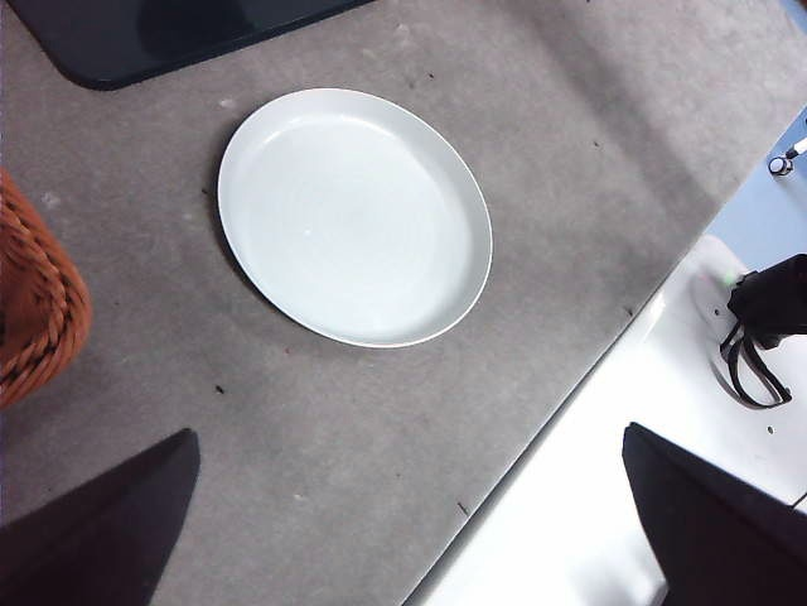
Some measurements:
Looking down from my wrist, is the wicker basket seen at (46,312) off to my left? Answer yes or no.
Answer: Yes
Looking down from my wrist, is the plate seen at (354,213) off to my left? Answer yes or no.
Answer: Yes
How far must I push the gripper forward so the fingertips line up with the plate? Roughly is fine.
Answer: 28cm
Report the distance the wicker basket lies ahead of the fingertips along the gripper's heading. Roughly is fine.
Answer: 12cm
